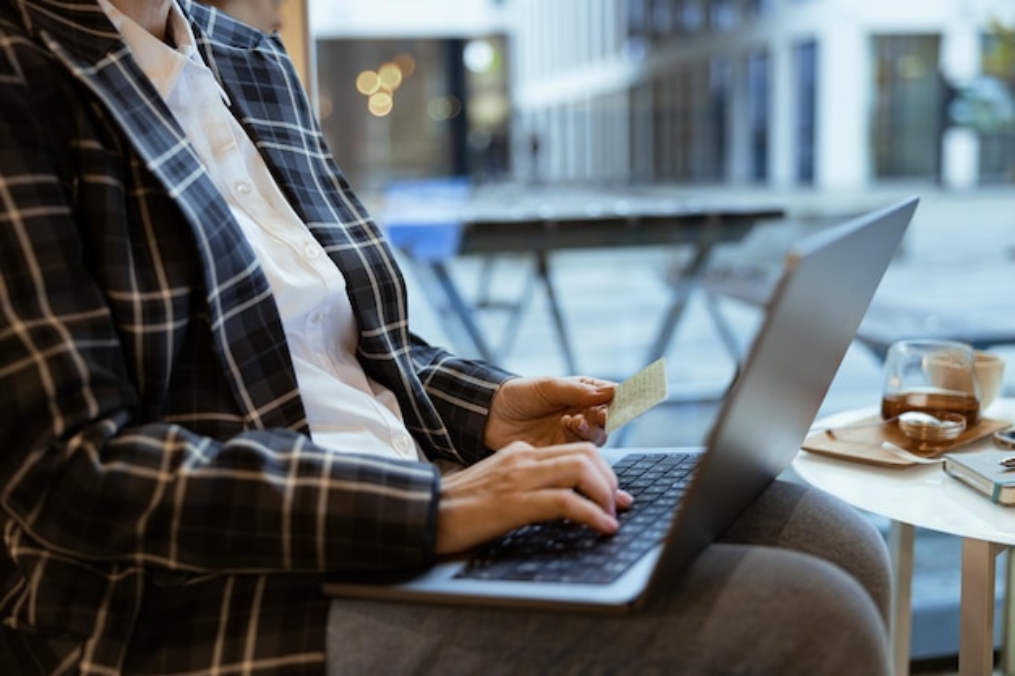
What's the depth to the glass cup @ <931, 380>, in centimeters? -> About 149 centimeters
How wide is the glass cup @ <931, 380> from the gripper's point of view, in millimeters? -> About 82 millimeters
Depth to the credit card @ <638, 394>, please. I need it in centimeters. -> About 123 centimeters
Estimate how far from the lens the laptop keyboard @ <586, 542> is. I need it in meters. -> About 1.07 meters
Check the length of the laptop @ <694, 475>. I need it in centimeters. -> About 41 centimeters
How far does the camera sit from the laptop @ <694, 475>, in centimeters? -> About 98 centimeters
